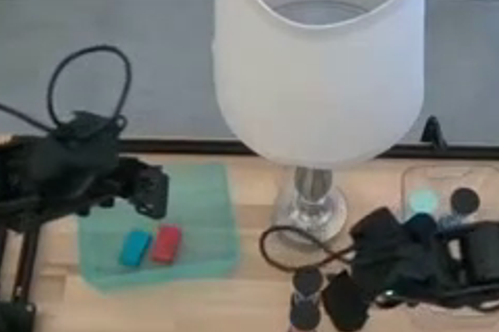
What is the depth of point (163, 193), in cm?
77.7
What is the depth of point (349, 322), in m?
0.790
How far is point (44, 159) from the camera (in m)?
0.670
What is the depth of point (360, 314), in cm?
79.6
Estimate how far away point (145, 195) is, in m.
0.779
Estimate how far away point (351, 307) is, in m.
0.789
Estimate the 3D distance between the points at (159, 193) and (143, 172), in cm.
3.3
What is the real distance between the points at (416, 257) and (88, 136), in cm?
35.9
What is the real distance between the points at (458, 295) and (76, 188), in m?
0.410
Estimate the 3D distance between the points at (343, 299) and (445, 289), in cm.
13.9
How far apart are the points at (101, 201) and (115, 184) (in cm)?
2.7
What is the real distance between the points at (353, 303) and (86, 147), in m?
0.350
